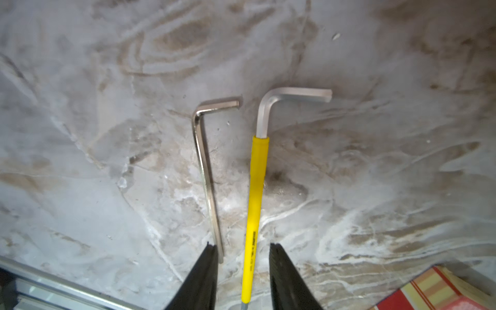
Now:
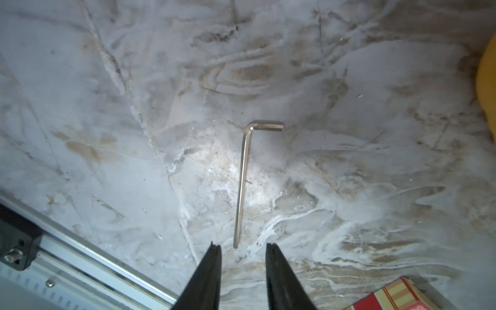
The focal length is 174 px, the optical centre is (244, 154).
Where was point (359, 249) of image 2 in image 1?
[373, 241]
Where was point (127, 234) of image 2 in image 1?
[100, 264]
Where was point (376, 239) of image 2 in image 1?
[392, 225]
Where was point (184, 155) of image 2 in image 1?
[131, 164]
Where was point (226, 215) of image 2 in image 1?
[200, 226]
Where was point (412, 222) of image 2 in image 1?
[439, 196]
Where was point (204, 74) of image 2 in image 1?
[122, 54]
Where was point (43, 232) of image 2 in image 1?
[15, 276]
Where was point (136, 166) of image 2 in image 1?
[82, 188]
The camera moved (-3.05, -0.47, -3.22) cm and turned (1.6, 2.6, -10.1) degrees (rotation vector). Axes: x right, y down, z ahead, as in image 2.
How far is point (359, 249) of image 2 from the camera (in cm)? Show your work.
Match in image 1: (373, 241)
Lens distortion: small, but non-square pixels can throw off triangulation
Depth ~ 15.9 cm
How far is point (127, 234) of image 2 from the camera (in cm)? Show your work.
Match in image 1: (100, 264)
Lens distortion: small, but non-square pixels can throw off triangulation
Depth ~ 17.9 cm
